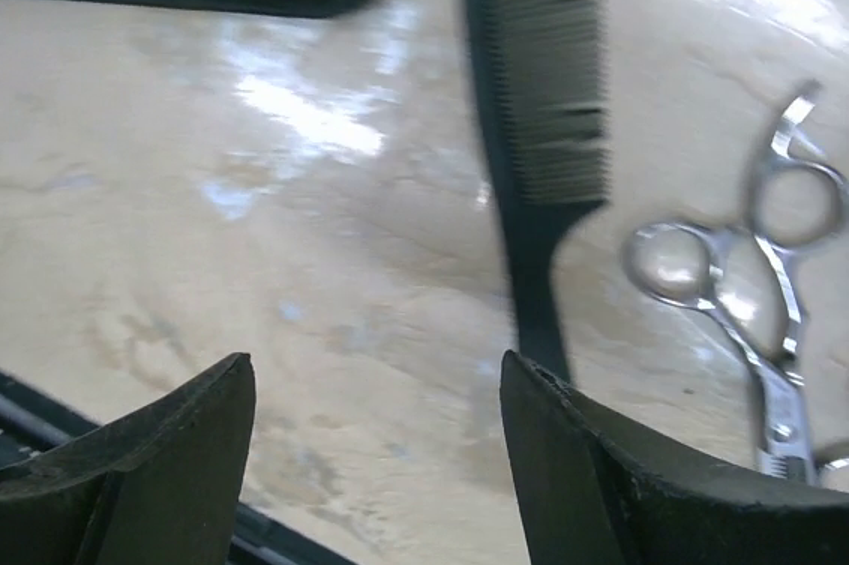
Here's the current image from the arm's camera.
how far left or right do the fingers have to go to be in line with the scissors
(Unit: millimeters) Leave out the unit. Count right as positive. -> 127
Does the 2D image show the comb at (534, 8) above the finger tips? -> yes
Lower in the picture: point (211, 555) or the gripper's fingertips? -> point (211, 555)
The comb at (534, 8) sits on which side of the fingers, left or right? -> right
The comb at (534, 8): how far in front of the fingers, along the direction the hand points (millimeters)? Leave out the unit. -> 77
